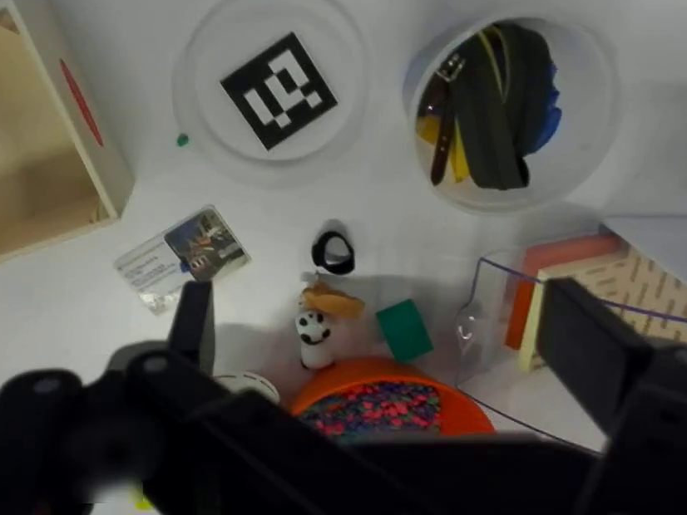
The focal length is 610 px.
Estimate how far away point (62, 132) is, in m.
0.395
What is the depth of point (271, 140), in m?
0.403
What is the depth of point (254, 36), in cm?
37.5
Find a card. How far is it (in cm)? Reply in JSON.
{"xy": [187, 257], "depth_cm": 43.8}
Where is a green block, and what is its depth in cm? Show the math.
Pixel: (405, 331)
Edge pixels: (393, 304), (415, 358)
Apparent size = sqrt((415 - 393)^2 + (358 - 304)^2) = 58 px
Physical size ≈ 4.2 cm
Distance from the camera = focal length * physical size / apparent size = 610 * 4.2 / 58 = 44.2 cm
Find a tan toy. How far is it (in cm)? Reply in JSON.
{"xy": [331, 300], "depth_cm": 44.0}
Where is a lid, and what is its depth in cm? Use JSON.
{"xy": [195, 75], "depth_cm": 38.3}
